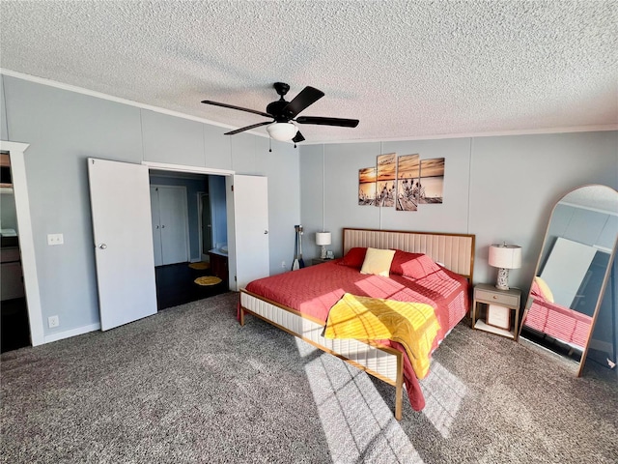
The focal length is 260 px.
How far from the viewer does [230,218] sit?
14.3 feet

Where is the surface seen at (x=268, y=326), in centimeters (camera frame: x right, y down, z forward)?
(-50, 117, 321)

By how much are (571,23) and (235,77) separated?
7.86 ft

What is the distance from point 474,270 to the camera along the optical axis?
366 cm

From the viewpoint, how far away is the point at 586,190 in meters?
2.86

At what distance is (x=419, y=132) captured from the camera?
3.85 meters

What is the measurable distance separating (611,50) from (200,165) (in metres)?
4.23

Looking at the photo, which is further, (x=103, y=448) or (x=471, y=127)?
(x=471, y=127)

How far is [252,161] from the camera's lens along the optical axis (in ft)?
14.8

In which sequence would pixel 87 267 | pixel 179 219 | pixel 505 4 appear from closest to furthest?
pixel 505 4 < pixel 87 267 < pixel 179 219

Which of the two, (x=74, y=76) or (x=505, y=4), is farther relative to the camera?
(x=74, y=76)

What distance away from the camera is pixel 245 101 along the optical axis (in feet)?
9.54

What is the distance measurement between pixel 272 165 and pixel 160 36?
3047 mm

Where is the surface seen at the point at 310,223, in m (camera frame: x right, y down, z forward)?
(0.03, -0.17, 5.24)

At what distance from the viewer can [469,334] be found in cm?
309

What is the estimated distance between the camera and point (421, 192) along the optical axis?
4.01 meters

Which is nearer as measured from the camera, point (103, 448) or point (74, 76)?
point (103, 448)

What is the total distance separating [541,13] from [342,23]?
1.12 meters

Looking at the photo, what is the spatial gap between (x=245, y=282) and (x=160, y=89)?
3.01 m

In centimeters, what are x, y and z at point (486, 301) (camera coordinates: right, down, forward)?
(218, 85, 317)

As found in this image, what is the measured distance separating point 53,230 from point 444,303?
4243mm

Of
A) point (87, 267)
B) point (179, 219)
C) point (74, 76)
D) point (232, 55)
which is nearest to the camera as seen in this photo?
point (232, 55)

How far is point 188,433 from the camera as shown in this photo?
1718 mm
